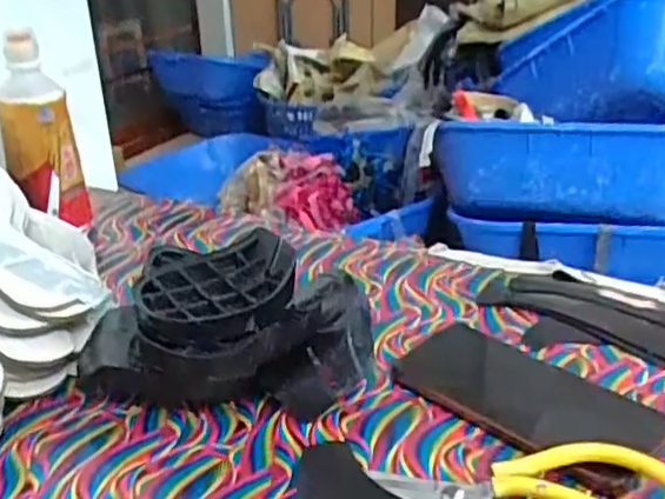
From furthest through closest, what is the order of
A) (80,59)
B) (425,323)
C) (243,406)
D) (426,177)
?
(426,177), (80,59), (425,323), (243,406)

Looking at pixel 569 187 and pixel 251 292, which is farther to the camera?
pixel 569 187

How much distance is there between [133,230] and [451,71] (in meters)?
2.160

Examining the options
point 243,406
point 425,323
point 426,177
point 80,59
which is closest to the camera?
point 243,406

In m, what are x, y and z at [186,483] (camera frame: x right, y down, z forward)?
(-0.085, 0.136, 0.445)

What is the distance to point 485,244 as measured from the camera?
71.26 inches

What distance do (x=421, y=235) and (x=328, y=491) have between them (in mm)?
1518

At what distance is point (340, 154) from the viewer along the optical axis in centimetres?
268.1

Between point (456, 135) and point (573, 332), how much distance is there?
50.07 inches

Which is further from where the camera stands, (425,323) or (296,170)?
(296,170)

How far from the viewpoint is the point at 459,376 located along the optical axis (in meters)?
0.499

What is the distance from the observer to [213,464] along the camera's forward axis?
18.10 inches

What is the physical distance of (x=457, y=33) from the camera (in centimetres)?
265.6

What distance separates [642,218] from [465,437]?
137.9 centimetres

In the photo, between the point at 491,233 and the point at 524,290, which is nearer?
the point at 524,290

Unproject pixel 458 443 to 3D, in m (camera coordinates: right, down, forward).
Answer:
(0.076, 0.117, 0.468)

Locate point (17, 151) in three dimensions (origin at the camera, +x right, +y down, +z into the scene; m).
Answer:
(-0.305, -0.095, 0.736)

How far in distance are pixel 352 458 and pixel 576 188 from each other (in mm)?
1390

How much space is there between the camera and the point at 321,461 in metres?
0.439

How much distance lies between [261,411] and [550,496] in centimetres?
18.5

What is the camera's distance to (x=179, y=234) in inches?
30.66

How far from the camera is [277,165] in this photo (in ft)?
7.035

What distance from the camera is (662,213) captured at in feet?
5.672
